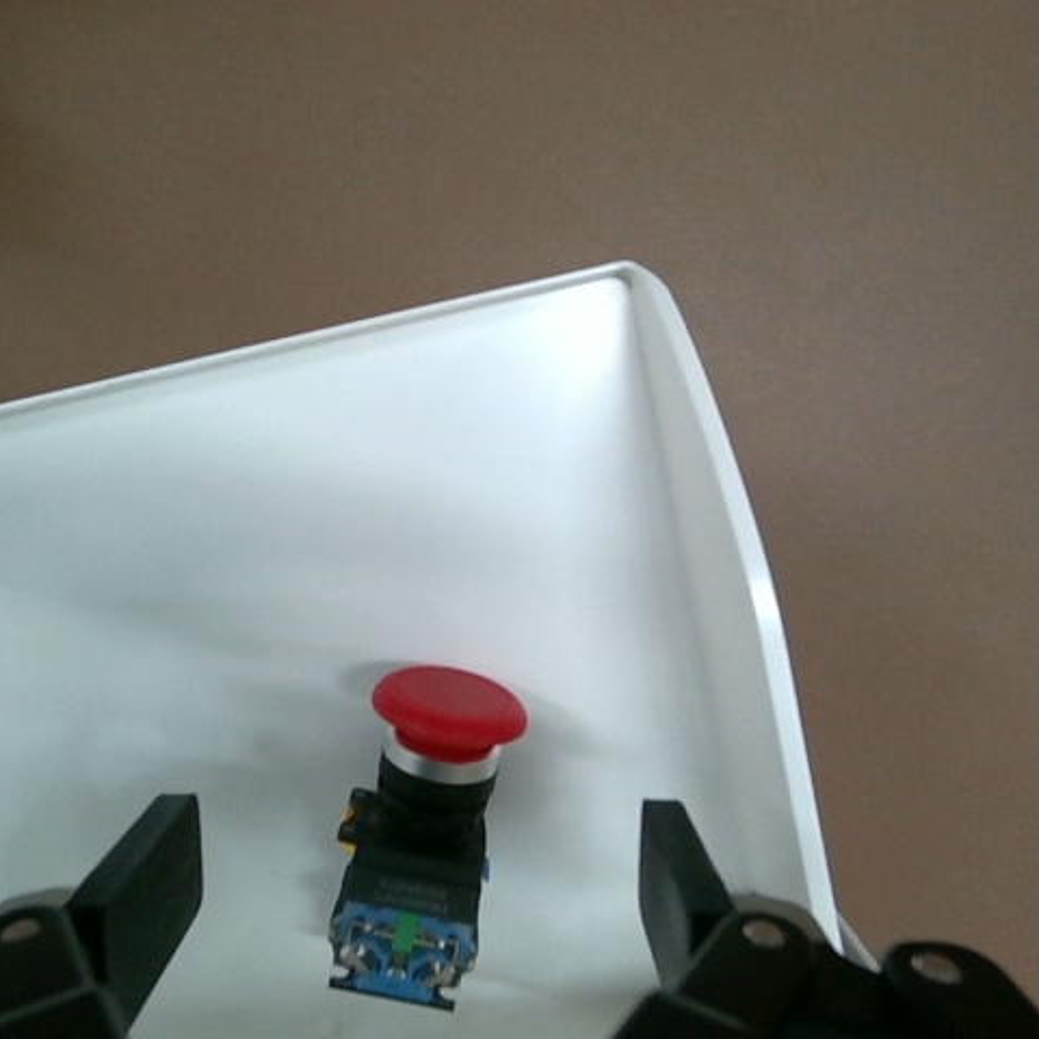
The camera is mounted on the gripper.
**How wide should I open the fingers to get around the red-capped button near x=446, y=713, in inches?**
1.5 in or so.

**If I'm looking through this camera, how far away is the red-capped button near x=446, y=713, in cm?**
Maybe 20.2 cm.

